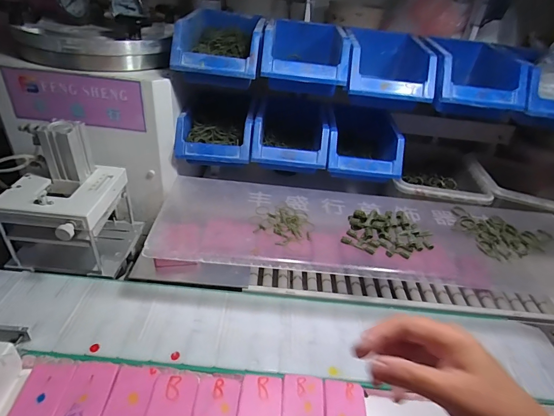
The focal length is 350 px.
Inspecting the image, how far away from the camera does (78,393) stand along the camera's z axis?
0.360m

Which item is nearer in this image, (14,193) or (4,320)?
(4,320)

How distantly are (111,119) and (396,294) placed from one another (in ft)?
1.714

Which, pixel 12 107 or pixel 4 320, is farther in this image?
pixel 12 107

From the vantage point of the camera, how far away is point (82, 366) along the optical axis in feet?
1.262

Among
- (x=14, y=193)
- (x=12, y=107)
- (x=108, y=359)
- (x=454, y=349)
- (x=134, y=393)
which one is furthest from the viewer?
(x=12, y=107)

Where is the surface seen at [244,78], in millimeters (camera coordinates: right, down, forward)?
(-46, -185, 495)

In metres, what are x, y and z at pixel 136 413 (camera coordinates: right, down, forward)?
(-0.142, 0.208, 0.350)

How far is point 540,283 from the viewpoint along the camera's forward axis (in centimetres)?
58.2

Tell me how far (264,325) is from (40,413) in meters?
0.252

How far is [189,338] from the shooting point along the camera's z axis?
438 mm

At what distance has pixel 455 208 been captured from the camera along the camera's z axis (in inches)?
22.14

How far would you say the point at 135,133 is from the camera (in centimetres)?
54.1

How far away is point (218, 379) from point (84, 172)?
351 mm

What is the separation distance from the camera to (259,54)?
0.490 metres

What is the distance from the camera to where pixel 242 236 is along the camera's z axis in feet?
1.531

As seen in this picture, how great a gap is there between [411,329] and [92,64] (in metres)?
0.557

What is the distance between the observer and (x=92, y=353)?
0.409 metres

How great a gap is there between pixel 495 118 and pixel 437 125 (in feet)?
0.347

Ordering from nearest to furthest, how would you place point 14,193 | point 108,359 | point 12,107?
point 108,359, point 14,193, point 12,107

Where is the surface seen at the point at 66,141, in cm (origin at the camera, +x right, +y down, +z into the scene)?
(-28.5, -9.0, 47.0)

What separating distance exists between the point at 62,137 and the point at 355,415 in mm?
496
